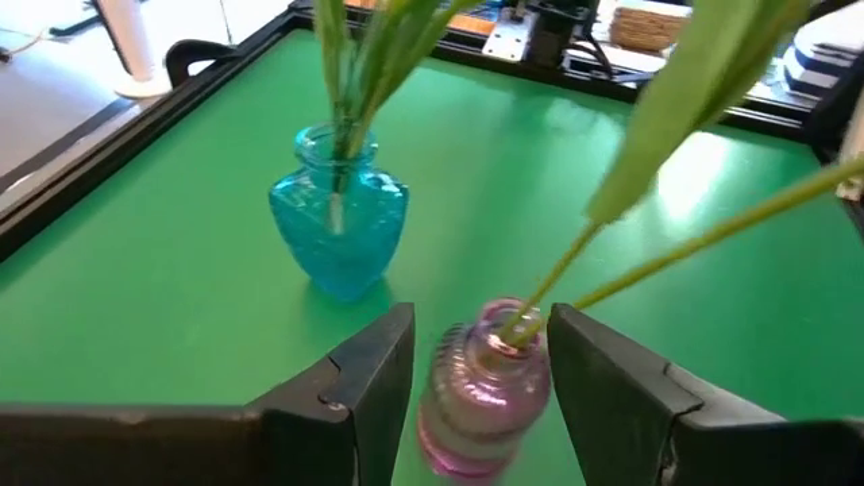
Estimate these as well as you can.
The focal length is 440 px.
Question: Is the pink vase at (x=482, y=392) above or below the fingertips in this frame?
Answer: below

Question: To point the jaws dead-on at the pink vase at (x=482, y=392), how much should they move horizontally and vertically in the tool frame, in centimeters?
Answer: right by 0.9 centimeters, down by 6.1 centimeters

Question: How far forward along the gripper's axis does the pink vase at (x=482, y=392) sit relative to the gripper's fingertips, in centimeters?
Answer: 5.1 centimeters

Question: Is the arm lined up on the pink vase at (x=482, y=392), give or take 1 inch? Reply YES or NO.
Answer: NO

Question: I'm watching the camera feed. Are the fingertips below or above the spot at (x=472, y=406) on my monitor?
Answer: above

